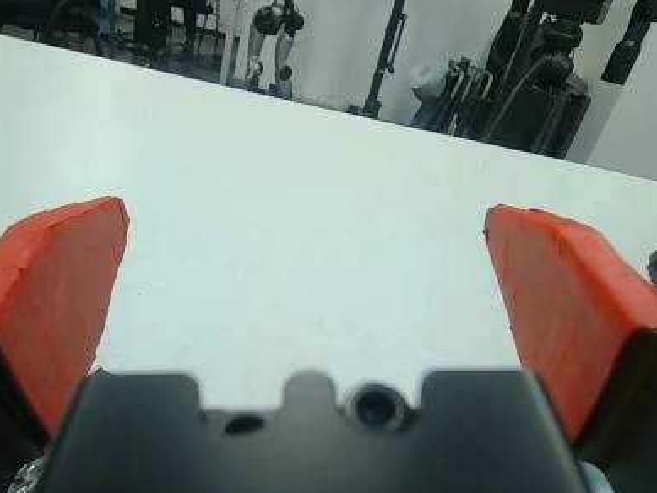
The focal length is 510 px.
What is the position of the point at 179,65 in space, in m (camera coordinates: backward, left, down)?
(-3.304, 0.968, -1.180)

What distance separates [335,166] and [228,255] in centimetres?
22.8

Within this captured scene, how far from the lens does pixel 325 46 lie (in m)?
3.21

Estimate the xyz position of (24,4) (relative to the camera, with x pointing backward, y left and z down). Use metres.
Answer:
(-2.419, 1.467, -1.169)

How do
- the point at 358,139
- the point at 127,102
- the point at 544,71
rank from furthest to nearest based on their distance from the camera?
the point at 544,71
the point at 358,139
the point at 127,102

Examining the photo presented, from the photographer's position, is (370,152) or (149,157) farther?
(370,152)

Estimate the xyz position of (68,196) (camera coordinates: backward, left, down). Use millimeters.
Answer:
(-300, 156, -30)

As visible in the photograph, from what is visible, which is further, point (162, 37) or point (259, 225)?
point (162, 37)

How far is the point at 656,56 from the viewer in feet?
8.75

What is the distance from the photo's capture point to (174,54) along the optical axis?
3348 millimetres

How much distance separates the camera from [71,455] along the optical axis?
0.05 meters

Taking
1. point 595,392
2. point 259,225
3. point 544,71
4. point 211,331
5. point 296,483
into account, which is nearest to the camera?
point 296,483

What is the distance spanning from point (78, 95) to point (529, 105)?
78.57 inches

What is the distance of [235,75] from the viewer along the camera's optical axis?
320.9 centimetres

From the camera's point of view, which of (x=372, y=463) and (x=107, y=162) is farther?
(x=107, y=162)

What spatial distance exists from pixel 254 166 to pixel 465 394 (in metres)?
0.39

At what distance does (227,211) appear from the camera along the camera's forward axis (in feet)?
1.11

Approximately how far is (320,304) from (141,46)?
347.2 cm

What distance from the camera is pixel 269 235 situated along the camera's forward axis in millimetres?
322

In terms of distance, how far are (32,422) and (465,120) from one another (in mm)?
2711

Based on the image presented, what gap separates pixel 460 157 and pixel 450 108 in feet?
6.93

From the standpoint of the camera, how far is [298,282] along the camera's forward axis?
279mm

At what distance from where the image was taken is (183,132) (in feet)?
1.53
